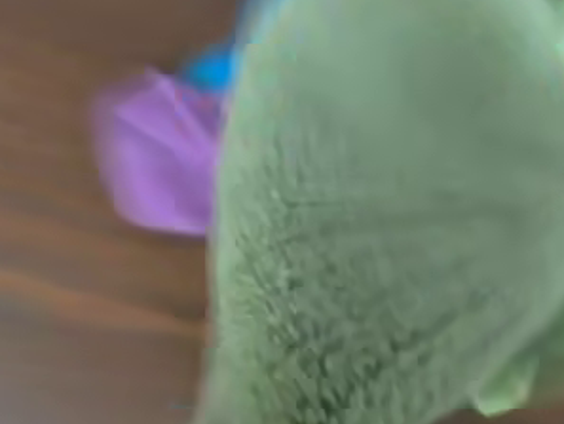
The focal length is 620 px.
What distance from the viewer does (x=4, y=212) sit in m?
0.29

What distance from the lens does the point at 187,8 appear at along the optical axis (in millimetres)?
336

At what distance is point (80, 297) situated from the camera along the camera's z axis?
0.29 metres

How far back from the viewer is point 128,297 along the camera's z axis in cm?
29.8

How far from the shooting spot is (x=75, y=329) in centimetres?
28.8

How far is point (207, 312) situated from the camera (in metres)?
0.31

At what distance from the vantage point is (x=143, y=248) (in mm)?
305

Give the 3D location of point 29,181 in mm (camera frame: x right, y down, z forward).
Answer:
(-120, -14, 295)

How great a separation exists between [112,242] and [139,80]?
8.4 cm

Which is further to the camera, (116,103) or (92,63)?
(92,63)

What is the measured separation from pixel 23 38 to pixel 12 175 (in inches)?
2.69

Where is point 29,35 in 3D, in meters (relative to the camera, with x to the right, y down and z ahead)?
(-0.123, -0.086, 0.309)

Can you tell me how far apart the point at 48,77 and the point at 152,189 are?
81 millimetres

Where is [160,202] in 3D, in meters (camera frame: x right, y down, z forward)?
(-0.056, -0.004, 0.286)

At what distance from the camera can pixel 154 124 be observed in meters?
0.28

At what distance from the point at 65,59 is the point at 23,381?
15.6 cm

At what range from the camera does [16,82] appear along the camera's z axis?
30.2cm

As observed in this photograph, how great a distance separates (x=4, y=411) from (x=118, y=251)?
0.290ft

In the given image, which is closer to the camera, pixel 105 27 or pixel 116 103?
pixel 116 103

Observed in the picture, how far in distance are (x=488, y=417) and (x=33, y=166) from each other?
27.8 cm
